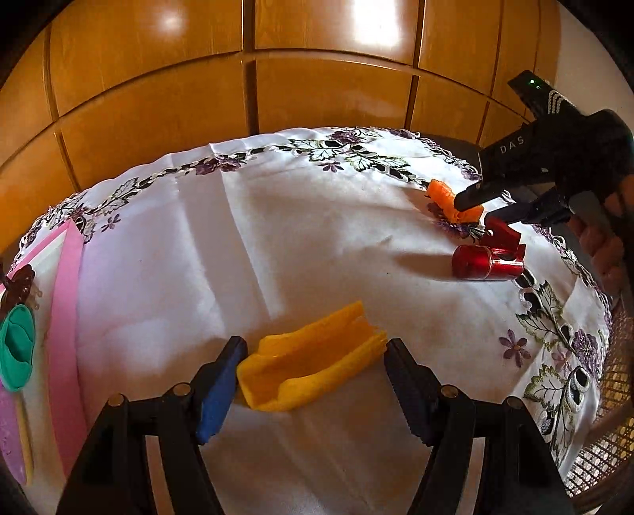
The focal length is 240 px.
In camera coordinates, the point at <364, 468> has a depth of 8 centimeters.
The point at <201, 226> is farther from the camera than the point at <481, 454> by 11 centimeters.
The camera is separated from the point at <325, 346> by 11 centimeters.
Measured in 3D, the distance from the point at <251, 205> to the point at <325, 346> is 15 centimeters.
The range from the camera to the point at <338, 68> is 35 centimeters.
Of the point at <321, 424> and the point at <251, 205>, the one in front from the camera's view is the point at <321, 424>.
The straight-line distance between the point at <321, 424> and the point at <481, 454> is 9 centimeters.
